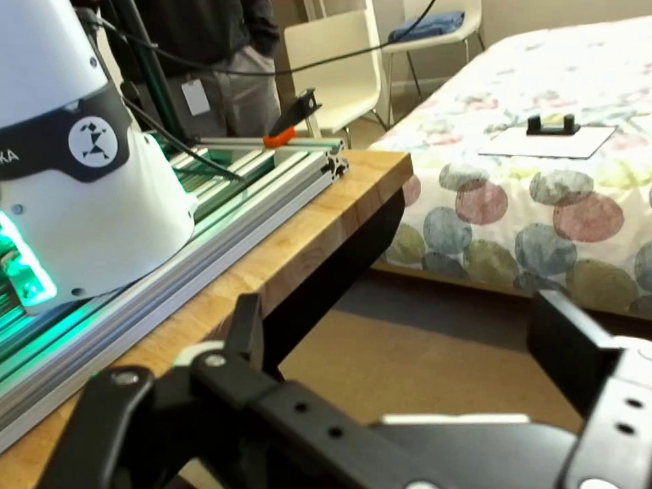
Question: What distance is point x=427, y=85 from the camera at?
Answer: 341.1 centimeters

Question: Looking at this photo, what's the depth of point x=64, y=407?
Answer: 34.5 centimeters

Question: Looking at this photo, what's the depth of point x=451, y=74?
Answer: 329.7 centimeters

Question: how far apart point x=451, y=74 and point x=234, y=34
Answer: 222.4 centimeters

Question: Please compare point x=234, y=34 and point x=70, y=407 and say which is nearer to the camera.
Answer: point x=70, y=407

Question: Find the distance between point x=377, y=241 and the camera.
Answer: 54.0 centimeters

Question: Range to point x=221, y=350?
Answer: 12.0 centimeters

